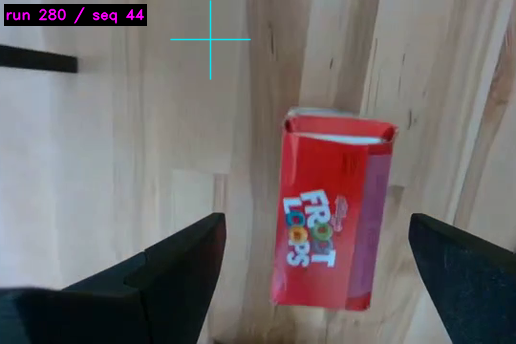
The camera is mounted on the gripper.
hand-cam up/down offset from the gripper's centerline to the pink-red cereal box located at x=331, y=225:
0.4cm up
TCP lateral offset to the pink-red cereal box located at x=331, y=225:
0.3cm to the right
